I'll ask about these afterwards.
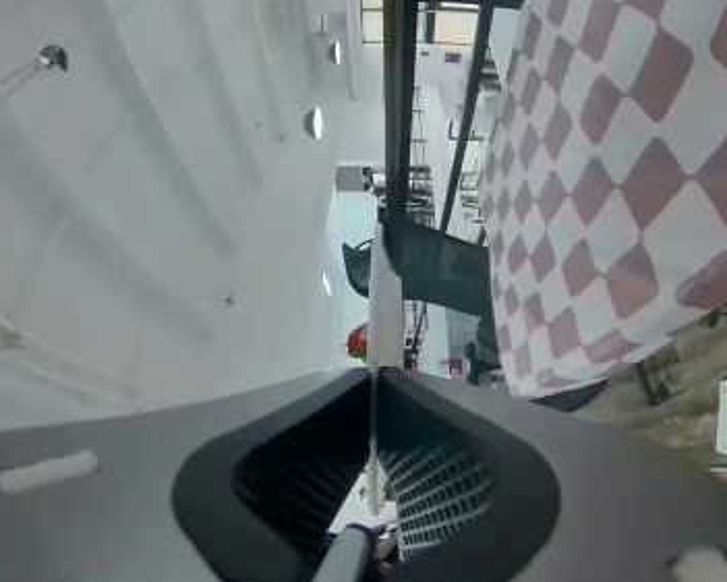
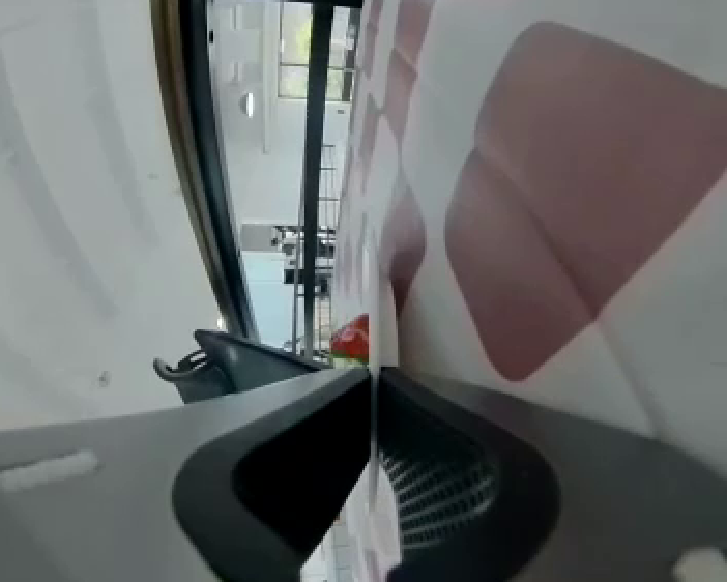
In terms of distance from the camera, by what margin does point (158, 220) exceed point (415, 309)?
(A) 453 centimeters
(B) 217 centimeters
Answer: (A)
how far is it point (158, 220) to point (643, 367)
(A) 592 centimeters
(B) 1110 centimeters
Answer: (A)
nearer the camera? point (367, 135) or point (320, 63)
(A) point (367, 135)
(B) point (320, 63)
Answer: (A)
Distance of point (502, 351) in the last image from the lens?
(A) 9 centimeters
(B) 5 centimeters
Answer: (A)
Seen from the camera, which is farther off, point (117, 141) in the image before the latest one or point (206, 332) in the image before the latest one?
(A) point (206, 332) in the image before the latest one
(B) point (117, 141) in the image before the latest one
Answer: (A)
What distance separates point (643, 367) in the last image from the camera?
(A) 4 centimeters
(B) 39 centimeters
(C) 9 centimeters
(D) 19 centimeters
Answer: (A)
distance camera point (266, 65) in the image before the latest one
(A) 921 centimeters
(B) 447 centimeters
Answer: (B)
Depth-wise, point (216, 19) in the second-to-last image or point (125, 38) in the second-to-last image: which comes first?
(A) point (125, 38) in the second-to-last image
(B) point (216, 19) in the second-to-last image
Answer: (A)
